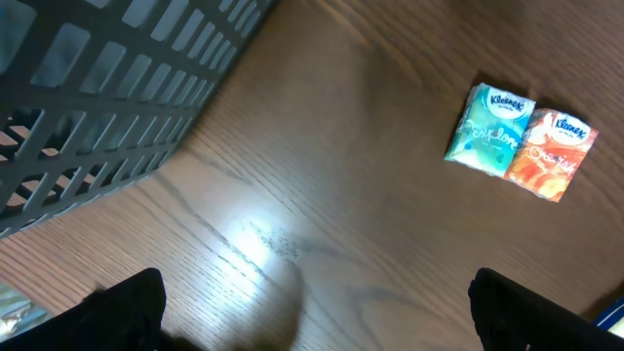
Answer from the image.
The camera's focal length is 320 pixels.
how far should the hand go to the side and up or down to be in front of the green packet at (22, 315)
It needs 33.7cm left and 23.2cm down.

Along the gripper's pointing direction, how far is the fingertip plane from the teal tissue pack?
I'd say 19.8cm.

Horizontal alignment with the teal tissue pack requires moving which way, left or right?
Right.

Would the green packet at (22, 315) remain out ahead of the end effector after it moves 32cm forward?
no

